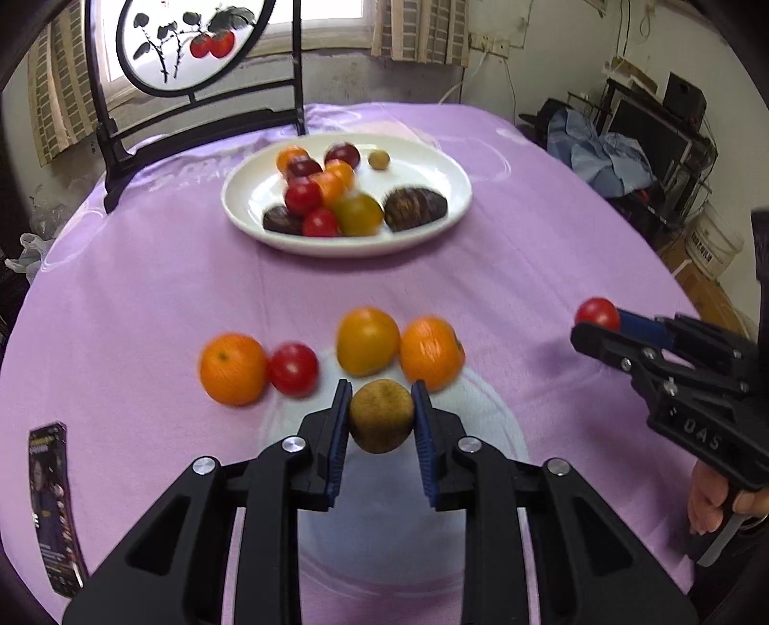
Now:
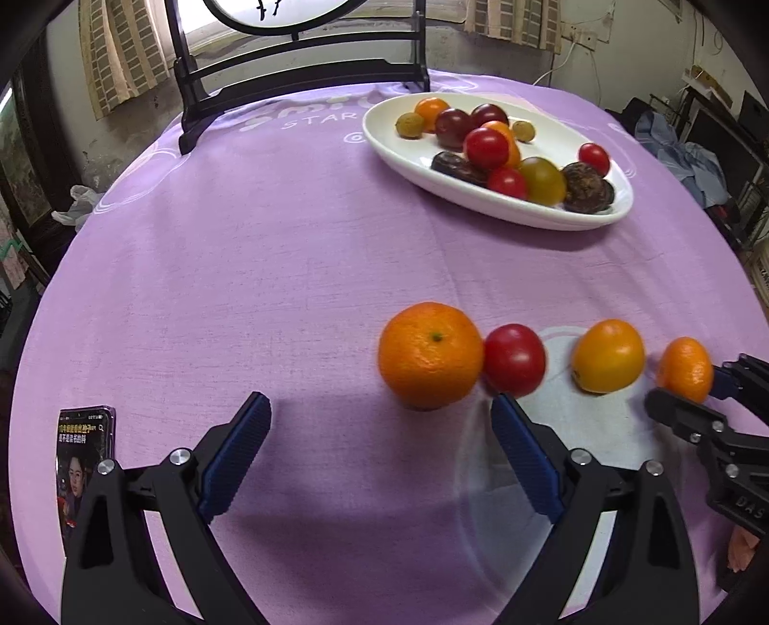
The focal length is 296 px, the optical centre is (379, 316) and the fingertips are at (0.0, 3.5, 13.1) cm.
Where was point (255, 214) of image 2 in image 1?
[150, 271]
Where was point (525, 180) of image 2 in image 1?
[337, 218]
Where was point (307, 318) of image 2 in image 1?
[173, 349]
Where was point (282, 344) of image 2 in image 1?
[159, 369]
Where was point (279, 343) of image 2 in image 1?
[157, 368]
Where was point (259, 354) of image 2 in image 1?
[146, 376]
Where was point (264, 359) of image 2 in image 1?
[149, 379]
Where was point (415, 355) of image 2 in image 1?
[210, 369]
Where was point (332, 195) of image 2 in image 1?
[200, 250]
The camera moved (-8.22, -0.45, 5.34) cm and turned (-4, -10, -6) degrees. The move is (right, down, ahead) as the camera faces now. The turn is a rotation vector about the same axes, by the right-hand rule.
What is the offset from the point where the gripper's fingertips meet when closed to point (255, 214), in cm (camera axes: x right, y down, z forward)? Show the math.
Match in image 1: (150, 271)
Lens distortion: too large to triangulate
Depth by eye ~ 19.5 cm
Right of the camera ~ -9.1 cm
Down from the camera ~ -7.5 cm
From the fingertips = (right, down, depth) - fingertips = (-9.1, -7.5, 19.5) - (0.0, 3.5, 13.1) = (-9.1, -11.0, 6.4) cm
Between the fingers? no
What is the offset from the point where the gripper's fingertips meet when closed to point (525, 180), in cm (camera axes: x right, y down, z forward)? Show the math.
Match in image 1: (337, 218)
Lens distortion: too large to triangulate
Depth by eye ~ 16.6 cm
Right of the camera ~ 9.8 cm
Down from the camera ~ -9.2 cm
From the fingertips = (right, down, depth) - fingertips = (9.8, -9.2, 16.6) - (0.0, 3.5, 13.1) = (9.8, -12.7, 3.5) cm
Between the fingers? no
